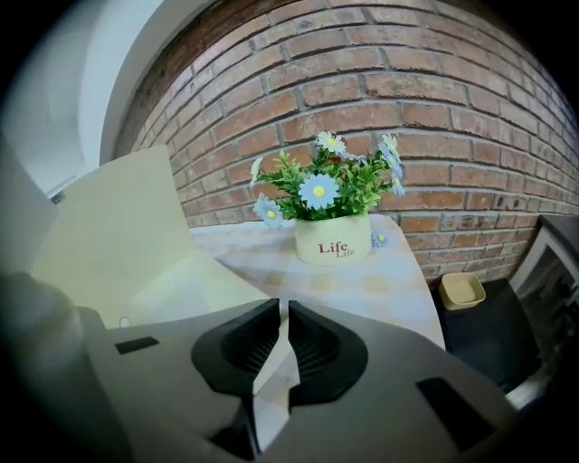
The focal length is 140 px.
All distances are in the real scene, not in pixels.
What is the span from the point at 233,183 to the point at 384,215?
15.71 inches

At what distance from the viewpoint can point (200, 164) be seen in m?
0.354

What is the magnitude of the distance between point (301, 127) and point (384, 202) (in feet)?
0.781

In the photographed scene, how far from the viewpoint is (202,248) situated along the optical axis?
37.9cm

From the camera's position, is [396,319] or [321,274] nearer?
[396,319]

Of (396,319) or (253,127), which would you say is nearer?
(396,319)

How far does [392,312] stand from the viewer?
11.8 cm

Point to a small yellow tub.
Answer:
(461, 290)

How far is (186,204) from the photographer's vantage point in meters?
0.477

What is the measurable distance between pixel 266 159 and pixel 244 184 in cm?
9.5

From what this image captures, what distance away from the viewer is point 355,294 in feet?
0.504

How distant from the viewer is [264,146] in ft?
0.917

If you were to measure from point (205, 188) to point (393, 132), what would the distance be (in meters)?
0.519

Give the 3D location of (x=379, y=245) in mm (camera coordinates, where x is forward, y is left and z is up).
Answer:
(203, -154, -23)

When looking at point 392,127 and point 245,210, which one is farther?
point 245,210

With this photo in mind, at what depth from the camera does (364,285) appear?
15.9cm

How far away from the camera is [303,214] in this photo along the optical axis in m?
0.179

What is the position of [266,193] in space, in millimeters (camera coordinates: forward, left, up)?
(347, 56, 99)
